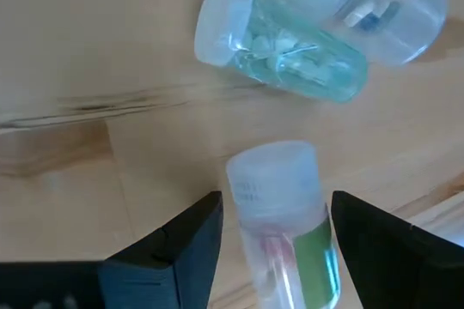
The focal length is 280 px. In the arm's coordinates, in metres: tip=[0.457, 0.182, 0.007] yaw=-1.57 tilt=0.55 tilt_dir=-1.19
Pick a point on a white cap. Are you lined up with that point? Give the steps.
White cap: pixel (273, 182)
Spot straight below the gripper: (282, 202)
Gap right in the image ~ -0.013 m
Gap up in the image ~ 0.014 m
Image right, in the arm's axes = (cos(yaw), sin(yaw)) = (cos(-1.57), sin(-1.57)) = (0.001, -1.000)
Image up, in the arm's axes = (-sin(yaw), cos(yaw)) = (1.000, 0.001)
Move = gap right * image right + gap up * image up = -0.013 * (0.001, -1.000) + 0.014 * (1.000, 0.001) = (0.014, 0.013) m
New position = tip + move = (0.457, 0.182) + (0.014, 0.013) = (0.471, 0.195) m
Length of the move = sqrt(0.014**2 + 0.013**2) = 0.019 m
Lined up (within 0.02 m)? 0.019 < 0.02, so yes
